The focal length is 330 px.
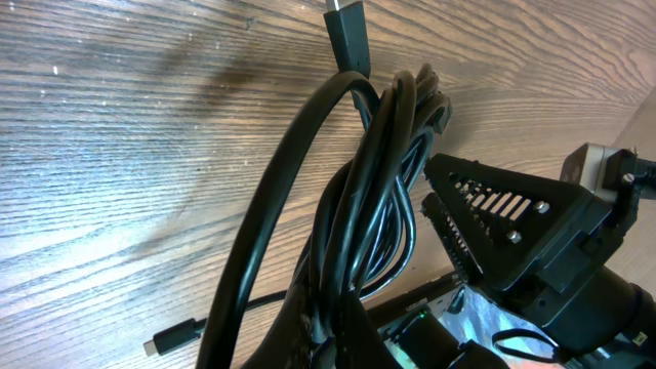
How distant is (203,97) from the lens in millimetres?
168

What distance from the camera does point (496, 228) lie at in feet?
0.609

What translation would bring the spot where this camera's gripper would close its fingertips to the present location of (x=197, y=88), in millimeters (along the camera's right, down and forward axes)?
(-64, -81, 68)

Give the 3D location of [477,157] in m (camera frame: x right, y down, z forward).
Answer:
(0.165, -0.031, 0.371)

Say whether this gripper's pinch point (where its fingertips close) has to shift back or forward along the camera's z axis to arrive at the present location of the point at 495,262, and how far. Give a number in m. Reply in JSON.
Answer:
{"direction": "forward", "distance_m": 0.078}

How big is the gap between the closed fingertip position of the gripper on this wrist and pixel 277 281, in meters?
0.202

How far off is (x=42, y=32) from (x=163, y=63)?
0.041m

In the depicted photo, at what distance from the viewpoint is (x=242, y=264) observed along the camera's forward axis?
7.5 centimetres

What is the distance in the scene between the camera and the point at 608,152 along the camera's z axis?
0.713 feet

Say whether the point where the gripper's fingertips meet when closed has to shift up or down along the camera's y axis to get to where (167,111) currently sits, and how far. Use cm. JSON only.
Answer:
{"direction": "up", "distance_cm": 7.0}

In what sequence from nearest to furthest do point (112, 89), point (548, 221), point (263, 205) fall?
point (263, 205)
point (112, 89)
point (548, 221)

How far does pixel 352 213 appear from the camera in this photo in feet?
0.283

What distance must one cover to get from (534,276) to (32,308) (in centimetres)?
27.1

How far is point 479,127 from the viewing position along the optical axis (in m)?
0.339

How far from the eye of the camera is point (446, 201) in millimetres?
195

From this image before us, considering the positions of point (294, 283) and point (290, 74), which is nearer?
point (294, 283)

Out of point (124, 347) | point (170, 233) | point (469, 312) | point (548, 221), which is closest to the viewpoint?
point (548, 221)

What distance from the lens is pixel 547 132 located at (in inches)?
17.73

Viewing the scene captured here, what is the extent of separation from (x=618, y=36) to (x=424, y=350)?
0.456m

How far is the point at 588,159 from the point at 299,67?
0.202 m

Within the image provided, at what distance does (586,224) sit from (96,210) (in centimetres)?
24.8

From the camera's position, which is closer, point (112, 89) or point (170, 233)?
point (112, 89)

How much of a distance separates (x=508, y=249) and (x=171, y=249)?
0.642 ft

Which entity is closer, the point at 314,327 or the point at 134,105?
the point at 314,327

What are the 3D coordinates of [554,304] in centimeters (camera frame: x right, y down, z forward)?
(12.1, 6.5, 17.7)

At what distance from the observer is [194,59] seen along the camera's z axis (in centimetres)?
15.6

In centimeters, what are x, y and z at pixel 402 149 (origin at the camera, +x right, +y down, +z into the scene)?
(1.9, -1.0, 8.9)
